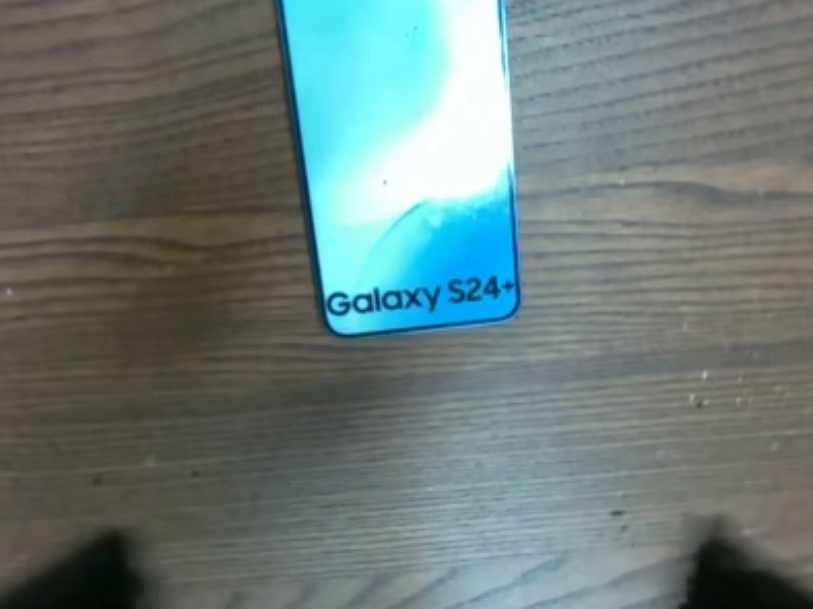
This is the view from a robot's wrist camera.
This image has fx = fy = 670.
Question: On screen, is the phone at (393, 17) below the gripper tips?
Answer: No.

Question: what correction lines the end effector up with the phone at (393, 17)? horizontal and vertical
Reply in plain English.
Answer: 1.0 centimetres left and 6.7 centimetres up to line up with the phone.

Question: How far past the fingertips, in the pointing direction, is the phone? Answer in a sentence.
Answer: That'd be 17.4 centimetres.

